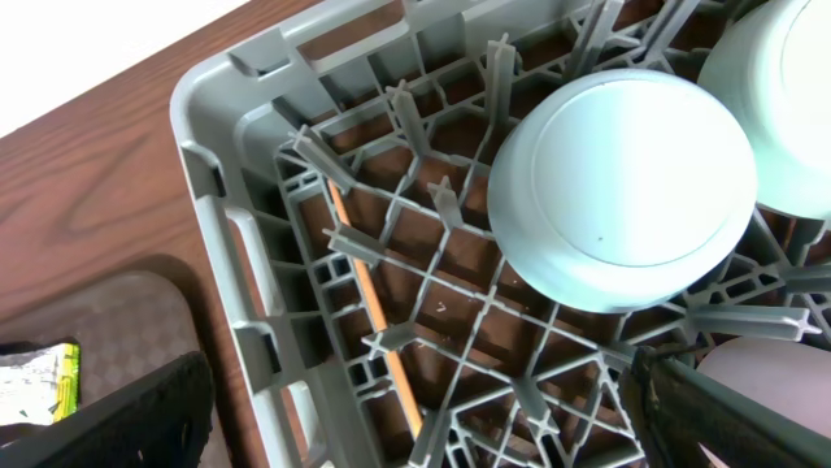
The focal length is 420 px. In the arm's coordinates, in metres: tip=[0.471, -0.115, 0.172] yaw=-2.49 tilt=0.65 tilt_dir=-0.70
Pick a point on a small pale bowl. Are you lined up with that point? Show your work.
Small pale bowl: pixel (623, 189)
Where the gripper would land, going straight down: (458, 344)
Gap right in the image ~ 0.076 m
Gap up in the image ~ 0.068 m
Image right, in the arm's axes = (cos(yaw), sin(yaw)) = (cos(-2.49), sin(-2.49)) = (-0.795, -0.606)
Image up, in the arm's axes = (-sin(yaw), cos(yaw)) = (0.606, -0.795)
Move = gap right * image right + gap up * image up = 0.076 * (-0.795, -0.606) + 0.068 * (0.606, -0.795) = (-0.019, -0.100) m
Target = tip + move = (0.471, -0.115) + (-0.019, -0.100) = (0.452, -0.215) m
Distance to move = sqrt((-0.019)**2 + (-0.100)**2) = 0.102 m
Lined up (within 0.02 m)? 0.102 >= 0.02, so no
